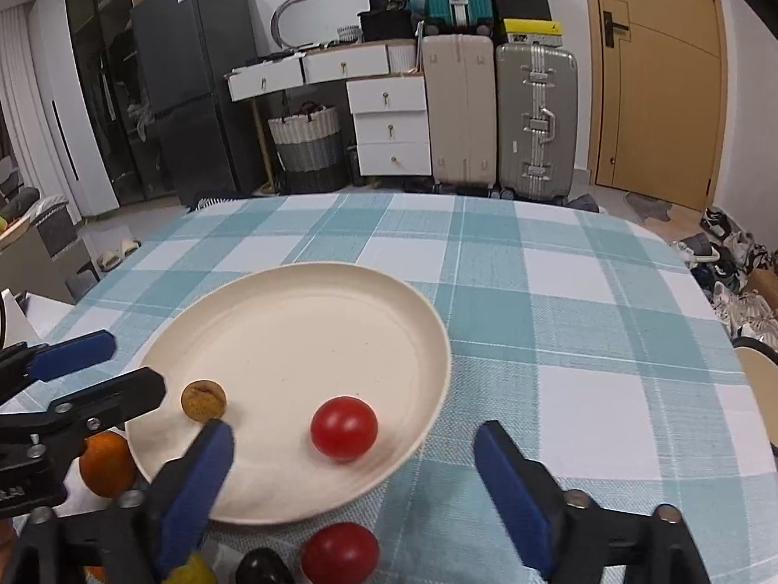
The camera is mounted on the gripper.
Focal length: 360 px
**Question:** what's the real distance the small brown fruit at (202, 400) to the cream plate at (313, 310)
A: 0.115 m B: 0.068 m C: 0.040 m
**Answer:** A

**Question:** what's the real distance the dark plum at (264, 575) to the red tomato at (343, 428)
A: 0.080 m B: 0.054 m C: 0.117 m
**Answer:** A

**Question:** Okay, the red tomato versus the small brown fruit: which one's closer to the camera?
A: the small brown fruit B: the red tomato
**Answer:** B

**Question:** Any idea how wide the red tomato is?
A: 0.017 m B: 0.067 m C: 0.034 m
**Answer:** C

